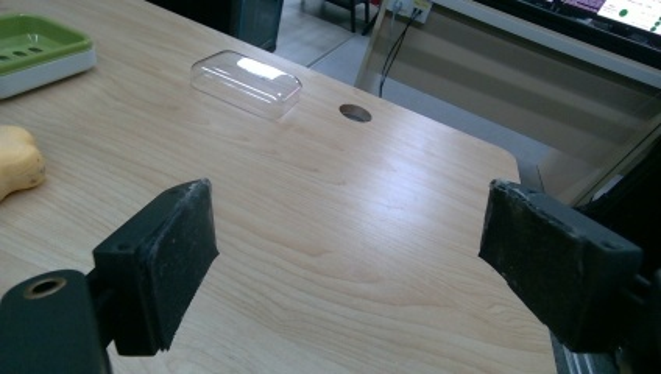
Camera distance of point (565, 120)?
~1.196 m.

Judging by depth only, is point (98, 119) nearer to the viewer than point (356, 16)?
Yes.

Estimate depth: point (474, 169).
~0.436 m.

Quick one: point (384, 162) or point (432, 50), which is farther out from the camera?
Point (432, 50).

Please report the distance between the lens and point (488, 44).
~1.141 m.

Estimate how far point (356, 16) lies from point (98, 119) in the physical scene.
~3.142 m.

